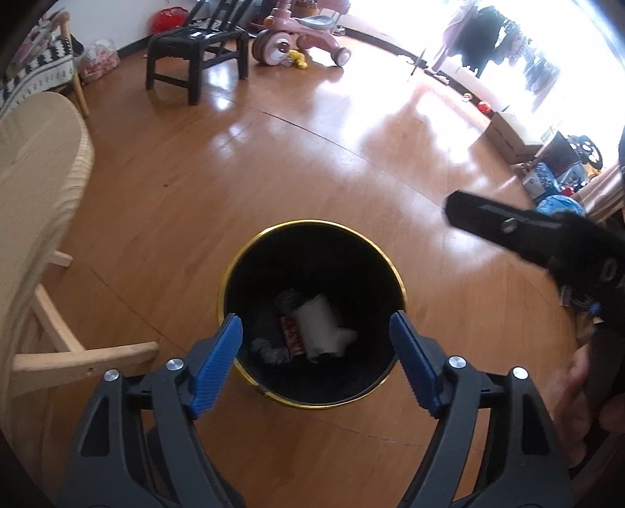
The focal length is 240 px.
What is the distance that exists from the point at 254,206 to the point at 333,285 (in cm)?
31.5

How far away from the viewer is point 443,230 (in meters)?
0.783

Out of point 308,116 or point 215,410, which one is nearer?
point 215,410

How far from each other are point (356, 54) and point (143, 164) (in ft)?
6.325

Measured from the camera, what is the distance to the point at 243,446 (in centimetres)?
37.1

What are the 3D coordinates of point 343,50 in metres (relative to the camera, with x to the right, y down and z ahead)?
(0.194, -1.301, 1.121)

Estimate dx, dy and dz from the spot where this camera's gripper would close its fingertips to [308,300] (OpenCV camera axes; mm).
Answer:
(-11, 59, 351)

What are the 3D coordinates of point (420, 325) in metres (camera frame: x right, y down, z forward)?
(0.295, 0.197, 0.598)

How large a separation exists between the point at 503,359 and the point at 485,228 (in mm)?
919

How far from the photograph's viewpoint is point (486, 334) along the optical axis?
2.118 ft

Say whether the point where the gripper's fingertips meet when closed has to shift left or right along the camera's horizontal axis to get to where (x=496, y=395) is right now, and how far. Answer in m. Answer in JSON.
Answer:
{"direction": "right", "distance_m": 0.069}

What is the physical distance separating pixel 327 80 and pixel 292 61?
25.8 centimetres

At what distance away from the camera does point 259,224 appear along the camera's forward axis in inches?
23.66

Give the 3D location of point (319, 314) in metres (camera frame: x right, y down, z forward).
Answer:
(0.012, 0.115, 0.450)

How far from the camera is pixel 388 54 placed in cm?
188.6

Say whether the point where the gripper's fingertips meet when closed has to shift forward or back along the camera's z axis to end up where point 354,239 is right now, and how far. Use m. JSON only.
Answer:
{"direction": "forward", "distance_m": 0.211}

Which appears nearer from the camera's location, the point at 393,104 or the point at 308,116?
the point at 308,116

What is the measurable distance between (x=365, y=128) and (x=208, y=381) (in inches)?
42.16

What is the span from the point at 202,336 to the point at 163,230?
0.285 m

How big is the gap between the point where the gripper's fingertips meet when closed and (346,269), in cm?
27.3

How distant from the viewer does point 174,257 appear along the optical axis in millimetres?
506

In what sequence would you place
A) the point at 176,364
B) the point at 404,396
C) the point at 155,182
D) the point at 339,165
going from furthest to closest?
1. the point at 339,165
2. the point at 155,182
3. the point at 404,396
4. the point at 176,364

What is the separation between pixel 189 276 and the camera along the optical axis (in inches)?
19.61

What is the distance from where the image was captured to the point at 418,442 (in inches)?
17.58

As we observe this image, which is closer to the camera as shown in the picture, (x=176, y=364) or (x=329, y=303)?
(x=176, y=364)

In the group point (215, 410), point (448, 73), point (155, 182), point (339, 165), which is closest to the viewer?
point (215, 410)

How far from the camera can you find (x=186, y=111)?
28.62 inches
